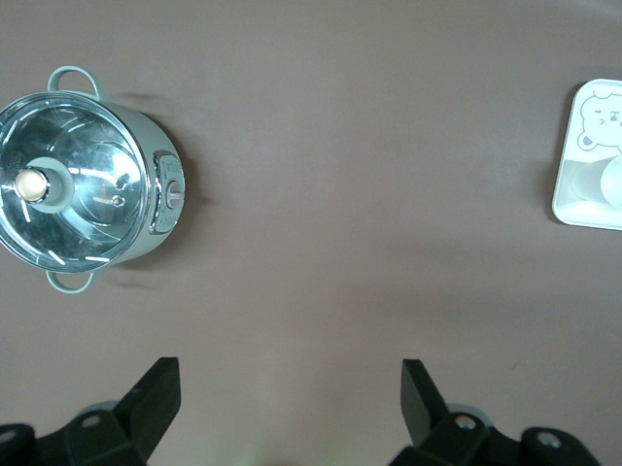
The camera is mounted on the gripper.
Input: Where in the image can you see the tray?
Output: <569, 198>
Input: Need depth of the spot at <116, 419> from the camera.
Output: 115 millimeters
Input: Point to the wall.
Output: Not visible
